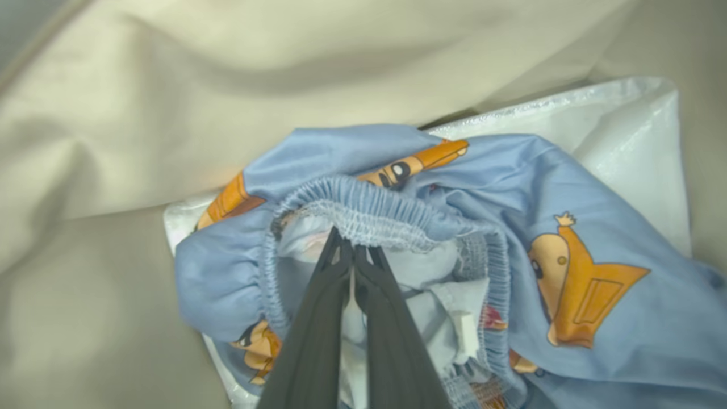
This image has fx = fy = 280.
1. Determine the distance from the point at 119,389 to the point at 81,353. (in inches) Number only.
1.1
2. What depth would a depth sensor at the camera report for the point at 74,341 (inches)? Number only.
4.8
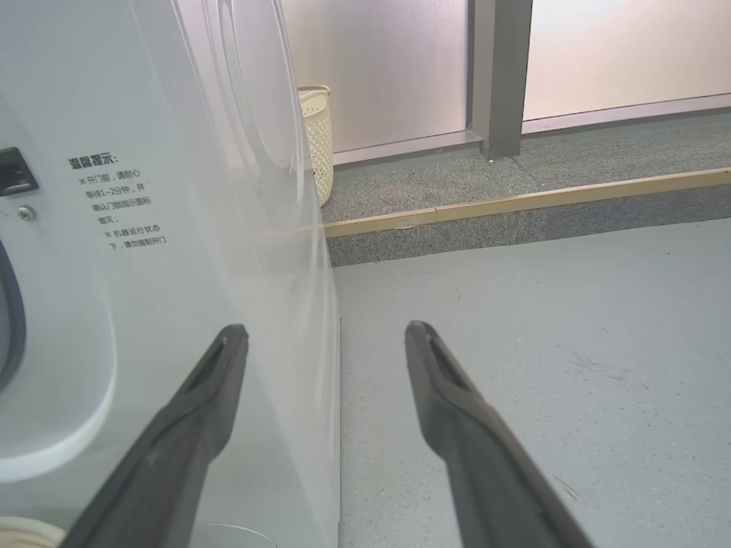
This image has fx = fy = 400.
3. Determine the distance from the point at 333,37 to the point at 635,108. (in inches) Number only.
32.5
4. What depth would a depth sensor at the camera report for the point at 136,406 (inches)? Number only.
10.2
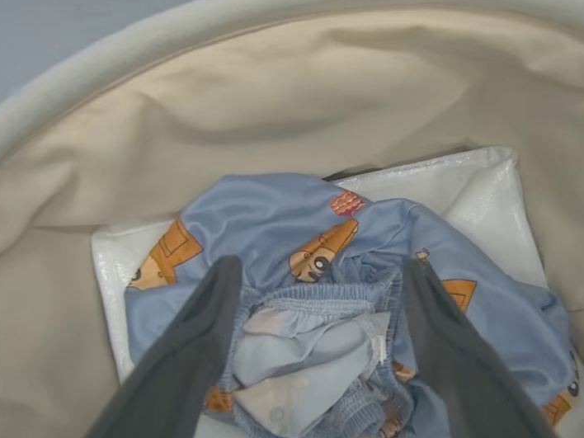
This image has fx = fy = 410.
5. Determine the distance from the point at 444,109 to the flat white sheet at 494,200. (in inches) Number only.
2.9
6. What depth would a depth sensor at the camera report for the point at 50,213 (inches)? Number only.
7.3
